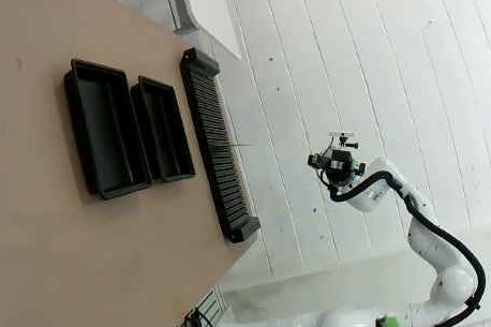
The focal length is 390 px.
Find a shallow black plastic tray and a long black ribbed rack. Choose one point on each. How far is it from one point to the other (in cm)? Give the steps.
Shallow black plastic tray: at (102, 113), depth ~ 51.5 cm
Long black ribbed rack: at (199, 68), depth ~ 90.7 cm
Offset across the image ~ 22.0 cm
Depth offset = 90.7 - 51.5 = 39.2 cm
Total distance = sqrt(offset across the image**2 + depth offset**2) = sqrt(22.0**2 + 39.2**2) = 45.0 cm
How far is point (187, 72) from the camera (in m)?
0.857
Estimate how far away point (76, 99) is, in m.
0.426
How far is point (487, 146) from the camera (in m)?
1.882
